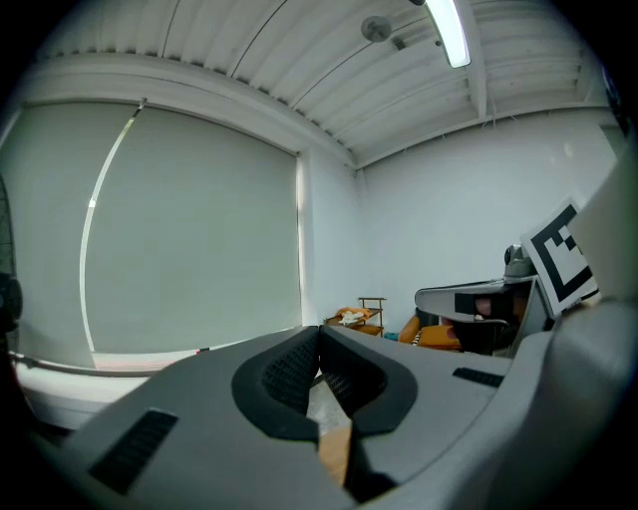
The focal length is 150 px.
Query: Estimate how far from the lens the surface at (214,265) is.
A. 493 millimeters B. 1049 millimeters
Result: B
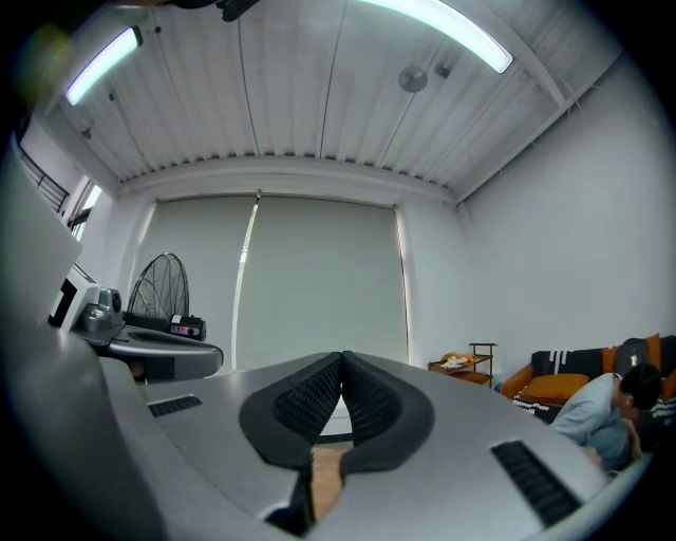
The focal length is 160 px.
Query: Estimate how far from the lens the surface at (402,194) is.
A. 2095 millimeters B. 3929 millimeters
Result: A
